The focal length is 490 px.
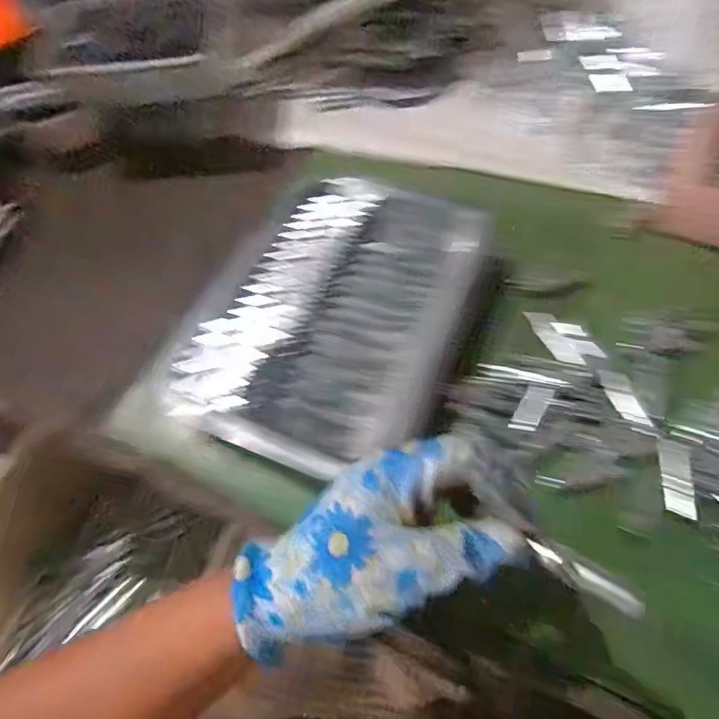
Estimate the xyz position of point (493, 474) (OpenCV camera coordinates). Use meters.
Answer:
(0.057, 0.049, 0.207)

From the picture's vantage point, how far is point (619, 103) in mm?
493

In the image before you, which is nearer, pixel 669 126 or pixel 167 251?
pixel 669 126

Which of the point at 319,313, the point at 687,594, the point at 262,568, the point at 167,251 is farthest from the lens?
the point at 167,251

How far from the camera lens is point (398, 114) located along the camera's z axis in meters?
0.553

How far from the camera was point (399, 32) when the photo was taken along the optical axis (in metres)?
0.552

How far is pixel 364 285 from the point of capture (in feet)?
1.313

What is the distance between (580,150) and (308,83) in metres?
0.305

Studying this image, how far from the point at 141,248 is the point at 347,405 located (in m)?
0.367

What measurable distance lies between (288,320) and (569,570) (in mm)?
261

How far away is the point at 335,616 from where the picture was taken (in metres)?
0.196

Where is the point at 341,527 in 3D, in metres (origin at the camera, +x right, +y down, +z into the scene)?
(-0.007, 0.070, 0.202)

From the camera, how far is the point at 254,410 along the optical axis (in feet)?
1.138

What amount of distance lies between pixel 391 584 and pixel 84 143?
21.49 inches

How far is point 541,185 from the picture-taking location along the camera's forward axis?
0.475 m

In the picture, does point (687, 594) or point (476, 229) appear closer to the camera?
point (687, 594)

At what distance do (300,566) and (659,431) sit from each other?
27.0cm

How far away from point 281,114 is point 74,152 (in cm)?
22.5

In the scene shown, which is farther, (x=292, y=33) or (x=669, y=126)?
(x=292, y=33)

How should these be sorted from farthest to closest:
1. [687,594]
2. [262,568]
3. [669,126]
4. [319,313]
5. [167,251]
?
[167,251], [669,126], [319,313], [687,594], [262,568]

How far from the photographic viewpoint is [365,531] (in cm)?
19.9

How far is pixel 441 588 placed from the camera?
0.194 metres

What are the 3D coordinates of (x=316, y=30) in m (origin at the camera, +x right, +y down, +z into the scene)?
(-0.048, -0.365, 0.541)
